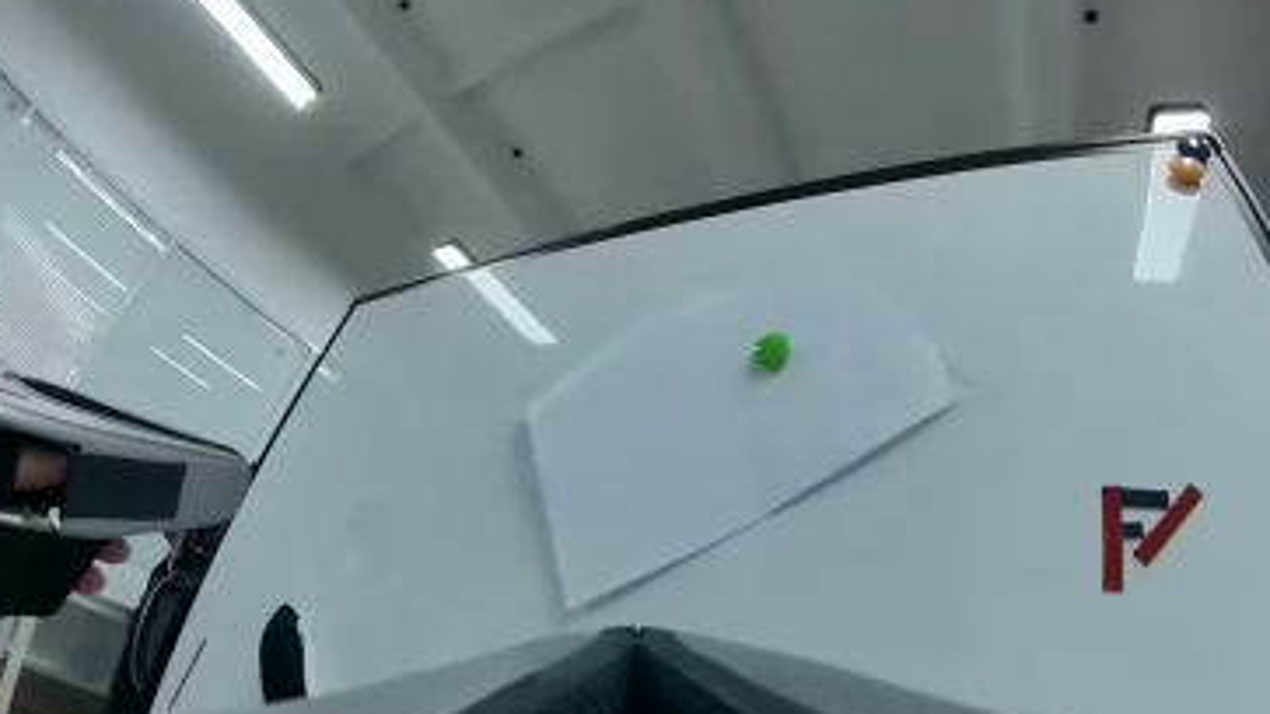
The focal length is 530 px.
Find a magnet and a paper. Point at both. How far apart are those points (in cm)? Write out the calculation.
Magnet: pixel (774, 355), depth ≈ 38.5 cm
Paper: pixel (715, 428), depth ≈ 38.2 cm
Offset in the image plane ≈ 7.1 cm
Depth offset = 38.5 - 38.2 = 0.3 cm
Total distance = sqrt(offset in the image plane^2 + depth offset^2) = sqrt(7.1^2 + 0.3^2) = 7.1 cm
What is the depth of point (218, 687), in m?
0.494
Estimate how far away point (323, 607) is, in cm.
48.2
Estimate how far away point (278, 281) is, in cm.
321.7
